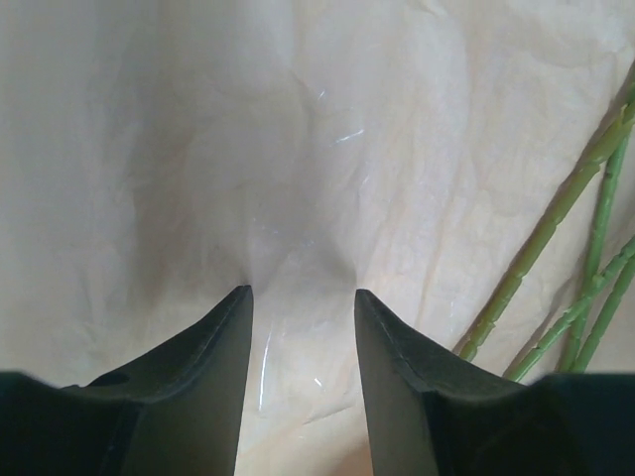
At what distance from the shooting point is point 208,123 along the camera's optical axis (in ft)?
0.459

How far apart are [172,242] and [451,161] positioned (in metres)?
0.105

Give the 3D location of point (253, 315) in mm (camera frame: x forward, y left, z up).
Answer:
(150, 23, -27)

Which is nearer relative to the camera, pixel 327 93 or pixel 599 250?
pixel 327 93

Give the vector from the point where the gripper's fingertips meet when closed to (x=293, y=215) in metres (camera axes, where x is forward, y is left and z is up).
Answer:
(0.007, 0.005, 0.028)

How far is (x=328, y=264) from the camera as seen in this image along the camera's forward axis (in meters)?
0.162

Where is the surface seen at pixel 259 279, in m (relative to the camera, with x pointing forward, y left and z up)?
(0.158, 0.022, -0.015)

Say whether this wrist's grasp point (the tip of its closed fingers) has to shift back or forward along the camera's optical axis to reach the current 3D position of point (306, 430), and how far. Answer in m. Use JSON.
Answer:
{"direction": "forward", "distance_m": 0.033}

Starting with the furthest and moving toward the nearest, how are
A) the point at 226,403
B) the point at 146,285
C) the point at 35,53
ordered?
the point at 146,285, the point at 35,53, the point at 226,403

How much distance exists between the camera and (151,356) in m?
0.083

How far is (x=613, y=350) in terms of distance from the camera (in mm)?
212

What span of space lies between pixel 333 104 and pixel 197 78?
0.149ft

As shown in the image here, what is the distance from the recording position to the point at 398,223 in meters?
0.159

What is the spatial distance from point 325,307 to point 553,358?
12.2 cm

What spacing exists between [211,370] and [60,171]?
0.092m

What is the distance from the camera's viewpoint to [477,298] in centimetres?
18.0

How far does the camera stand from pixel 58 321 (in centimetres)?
14.4

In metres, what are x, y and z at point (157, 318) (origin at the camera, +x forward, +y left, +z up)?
(0.151, 0.057, -0.029)

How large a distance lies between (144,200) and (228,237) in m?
0.031

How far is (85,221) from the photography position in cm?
14.0

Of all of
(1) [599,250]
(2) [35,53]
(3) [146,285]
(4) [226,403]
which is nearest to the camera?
(4) [226,403]

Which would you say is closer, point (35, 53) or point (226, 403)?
point (226, 403)

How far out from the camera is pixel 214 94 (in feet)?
0.452

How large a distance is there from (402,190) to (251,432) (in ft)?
0.377

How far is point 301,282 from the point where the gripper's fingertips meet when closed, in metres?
0.013

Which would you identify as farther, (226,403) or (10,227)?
(10,227)

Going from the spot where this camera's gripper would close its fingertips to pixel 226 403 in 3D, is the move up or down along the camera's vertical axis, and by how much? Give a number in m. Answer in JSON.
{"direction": "down", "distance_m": 0.019}
